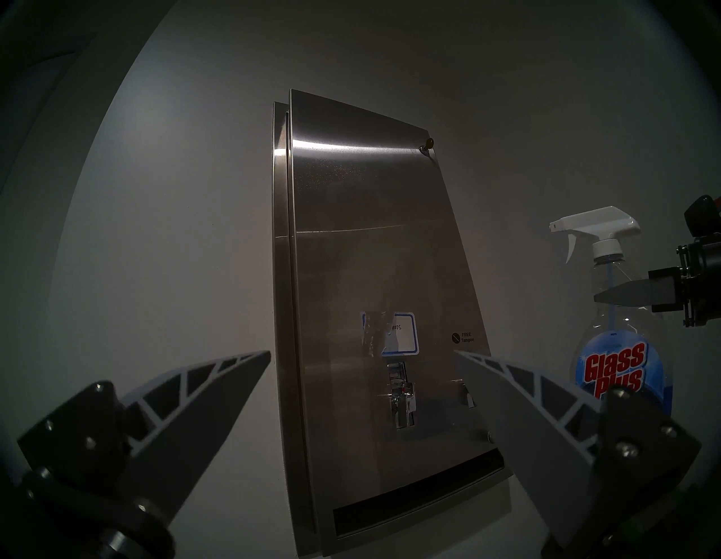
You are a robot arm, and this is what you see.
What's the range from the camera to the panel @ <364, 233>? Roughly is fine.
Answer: 40 centimeters.
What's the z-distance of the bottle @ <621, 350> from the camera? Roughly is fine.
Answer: 22 centimeters.
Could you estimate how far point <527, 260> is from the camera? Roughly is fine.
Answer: 65 centimeters.
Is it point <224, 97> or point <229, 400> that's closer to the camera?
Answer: Point <229, 400>.
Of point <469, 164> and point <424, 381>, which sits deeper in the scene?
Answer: Point <469, 164>.
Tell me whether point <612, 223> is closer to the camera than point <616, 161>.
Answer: Yes.
